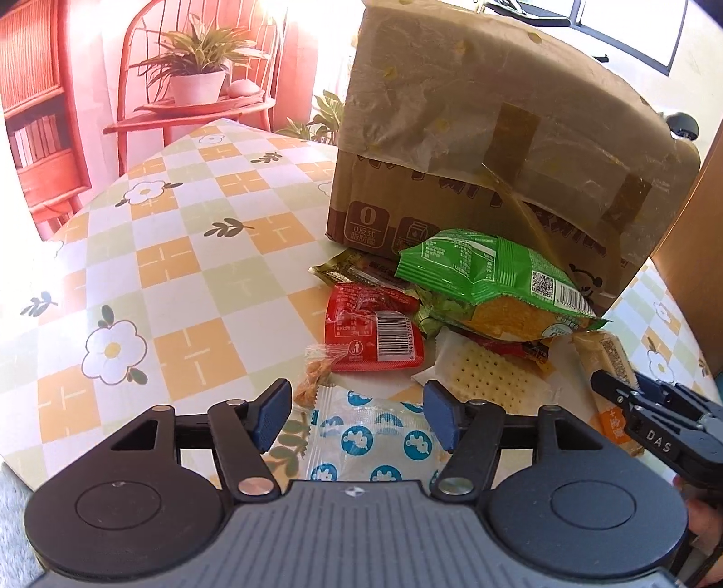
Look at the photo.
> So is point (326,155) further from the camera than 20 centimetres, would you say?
Yes.
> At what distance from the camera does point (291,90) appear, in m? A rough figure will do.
0.80 metres.
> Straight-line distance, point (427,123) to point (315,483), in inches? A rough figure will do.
9 inches.
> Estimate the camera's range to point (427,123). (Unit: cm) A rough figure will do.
22 centimetres.
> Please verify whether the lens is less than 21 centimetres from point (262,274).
No.
